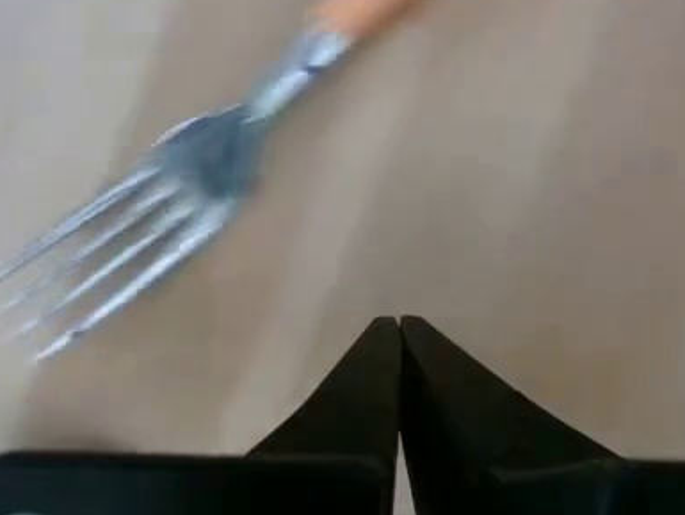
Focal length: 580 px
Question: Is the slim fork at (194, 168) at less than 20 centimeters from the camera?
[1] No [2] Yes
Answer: 2

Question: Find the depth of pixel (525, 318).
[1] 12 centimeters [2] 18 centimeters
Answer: 1

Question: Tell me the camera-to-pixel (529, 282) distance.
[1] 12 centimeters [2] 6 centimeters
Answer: 1

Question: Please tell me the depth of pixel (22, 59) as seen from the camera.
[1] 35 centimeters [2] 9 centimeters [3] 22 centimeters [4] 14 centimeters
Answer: 4

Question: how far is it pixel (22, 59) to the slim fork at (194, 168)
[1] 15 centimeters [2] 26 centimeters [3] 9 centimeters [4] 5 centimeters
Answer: 4

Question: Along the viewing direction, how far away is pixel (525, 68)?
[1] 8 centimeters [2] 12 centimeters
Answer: 2

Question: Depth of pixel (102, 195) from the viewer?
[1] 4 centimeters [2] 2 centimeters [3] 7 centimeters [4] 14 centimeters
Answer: 4

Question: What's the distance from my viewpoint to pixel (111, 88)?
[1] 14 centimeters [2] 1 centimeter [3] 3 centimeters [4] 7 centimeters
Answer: 1

